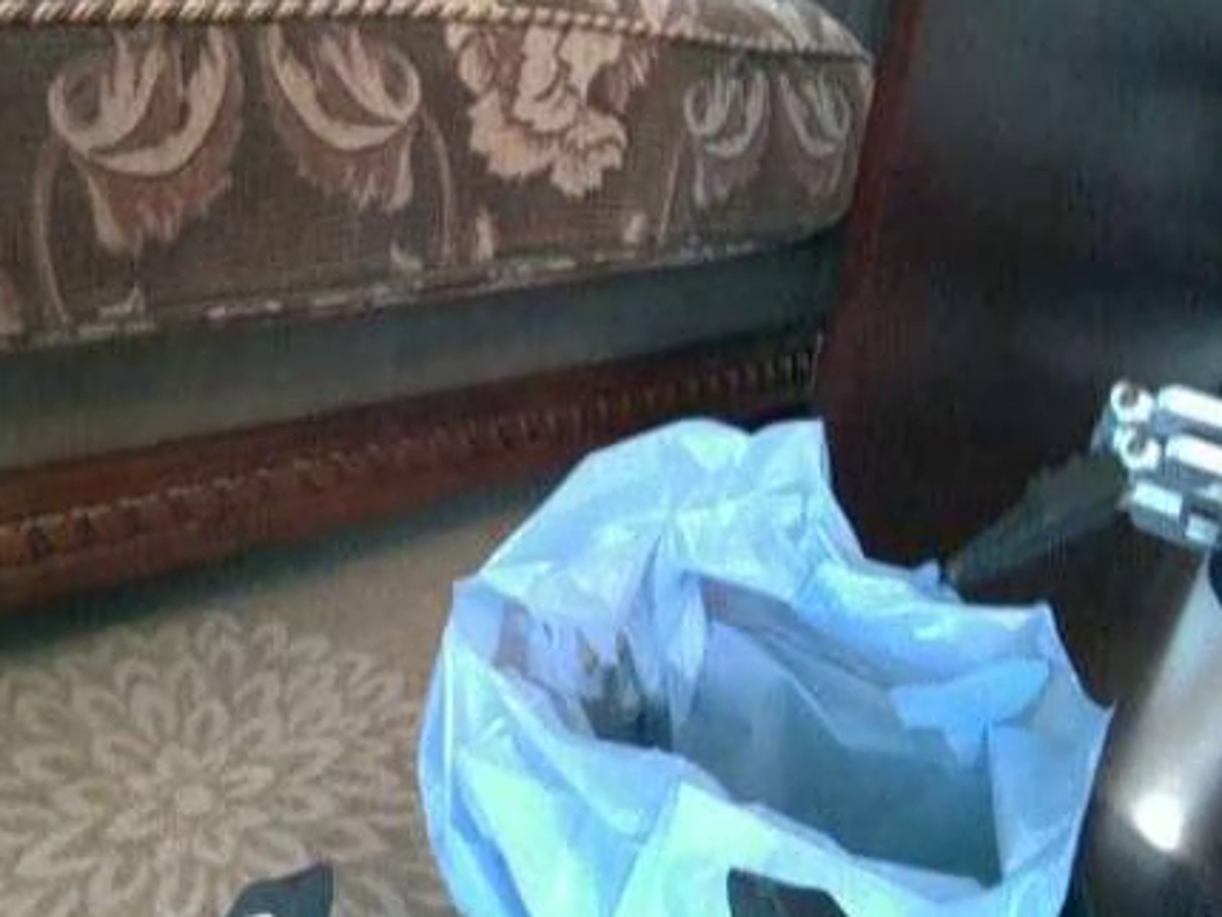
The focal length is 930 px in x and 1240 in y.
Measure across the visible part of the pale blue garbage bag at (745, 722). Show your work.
Physical size ≈ 24.0 cm
Opposite edges: (437, 664), (1087, 788)
Size in the image = √((1087 - 437)² + (788 - 664)²) = 662 px
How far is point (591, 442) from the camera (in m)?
1.09
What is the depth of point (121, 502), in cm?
77.3
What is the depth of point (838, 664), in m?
0.43
